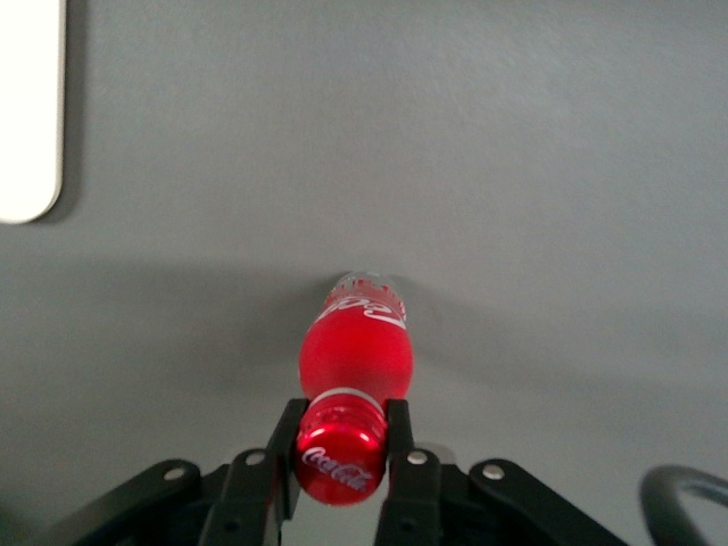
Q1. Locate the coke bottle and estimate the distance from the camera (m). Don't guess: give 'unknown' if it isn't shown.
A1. <354, 346>, 0.156 m

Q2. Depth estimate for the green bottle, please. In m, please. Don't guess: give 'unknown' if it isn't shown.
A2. unknown

